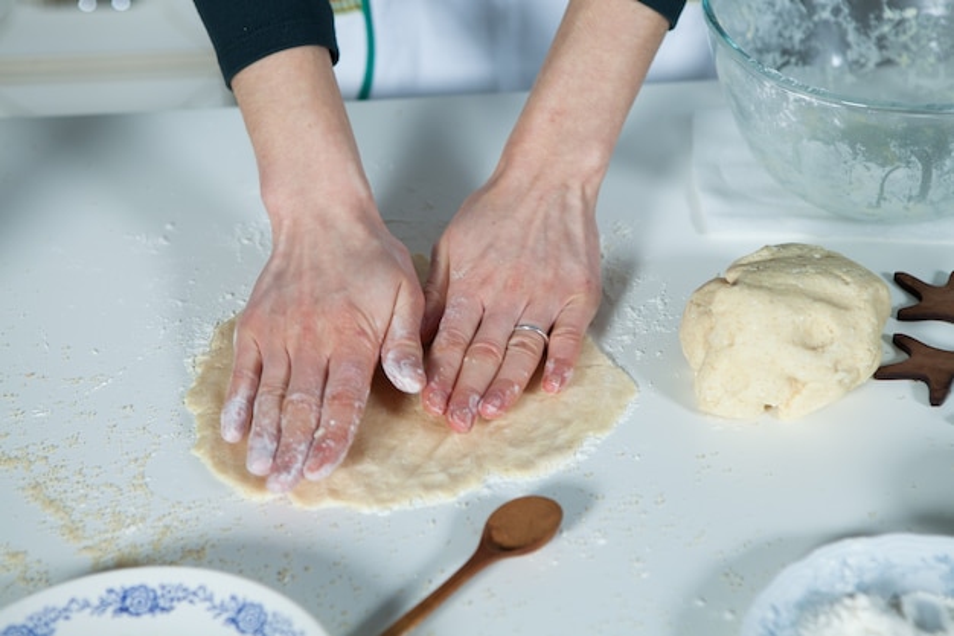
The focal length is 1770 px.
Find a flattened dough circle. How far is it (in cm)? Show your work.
Location: (421, 438)
Endpoints: (195, 447), (613, 426)
Apparent size = sqrt((613 - 195)^2 + (447 - 426)^2) = 419 px
True size ≈ 26.7 cm
Depth = focal length * true size / apparent size = 1770 * 26.7 / 419 = 112.8 cm
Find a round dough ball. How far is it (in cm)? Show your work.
Location: (784, 331)
Endpoints: (692, 366), (887, 293)
Apparent size = sqrt((887 - 692)^2 + (366 - 293)^2) = 208 px
True size ≈ 13.4 cm
Depth = focal length * true size / apparent size = 1770 * 13.4 / 208 = 114.0 cm
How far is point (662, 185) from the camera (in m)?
1.369
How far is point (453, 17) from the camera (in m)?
1.511
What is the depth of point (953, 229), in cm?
129.0
